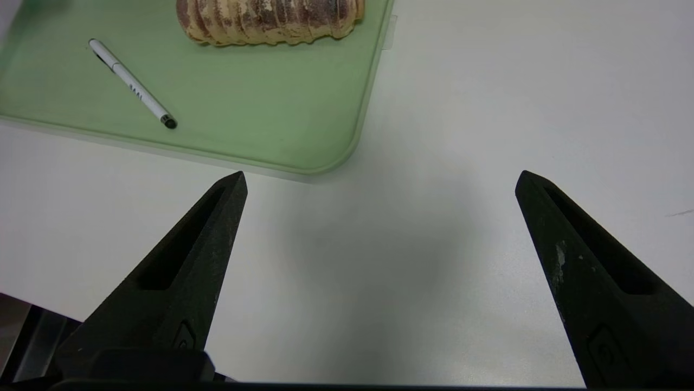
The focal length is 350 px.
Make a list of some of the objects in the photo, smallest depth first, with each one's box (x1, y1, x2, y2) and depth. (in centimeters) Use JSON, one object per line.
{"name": "green plastic tray", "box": [0, 0, 393, 174], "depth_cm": 26.4}
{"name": "white marker pen", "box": [88, 39, 177, 129], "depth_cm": 31.7}

